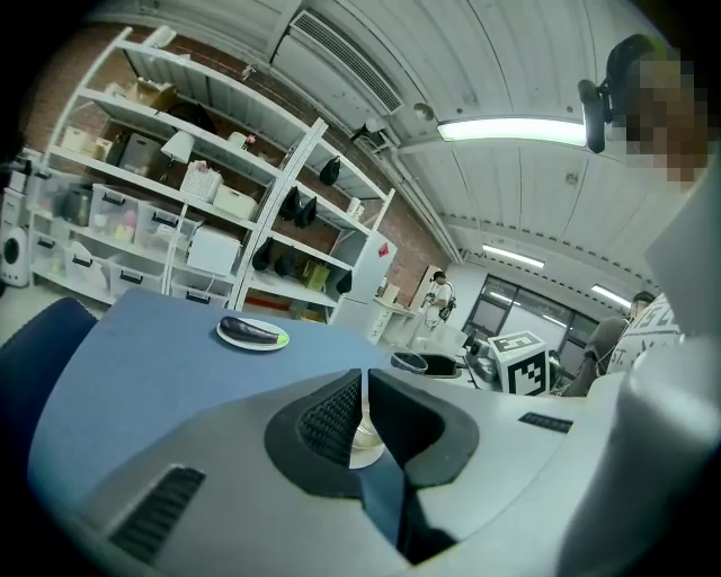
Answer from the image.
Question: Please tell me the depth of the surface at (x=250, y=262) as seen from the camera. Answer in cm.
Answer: 111.2

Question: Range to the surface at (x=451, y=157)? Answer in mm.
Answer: 1737

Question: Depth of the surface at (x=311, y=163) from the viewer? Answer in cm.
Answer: 148.9

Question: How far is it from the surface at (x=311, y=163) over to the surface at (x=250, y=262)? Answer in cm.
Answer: 118.3

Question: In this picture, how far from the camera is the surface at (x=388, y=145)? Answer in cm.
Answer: 164.6

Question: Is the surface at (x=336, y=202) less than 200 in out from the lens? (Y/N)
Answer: Y

